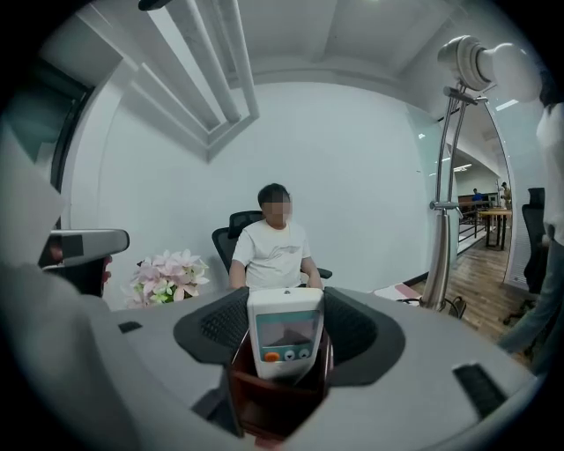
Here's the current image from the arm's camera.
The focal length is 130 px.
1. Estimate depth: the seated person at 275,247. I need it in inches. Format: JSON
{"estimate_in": 31.0}
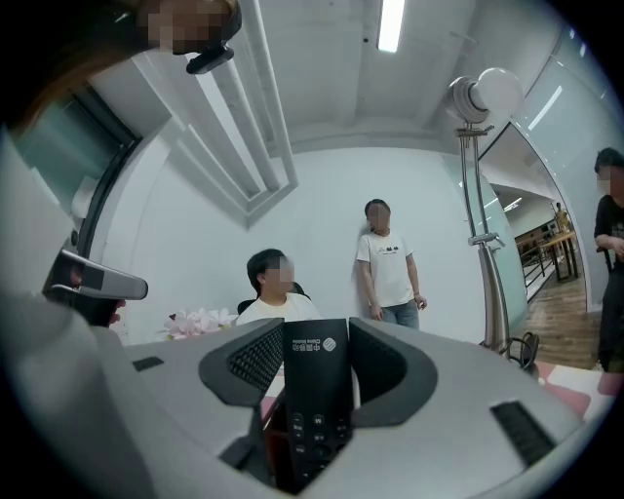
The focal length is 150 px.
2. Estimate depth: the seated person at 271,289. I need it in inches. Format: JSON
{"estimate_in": 27.0}
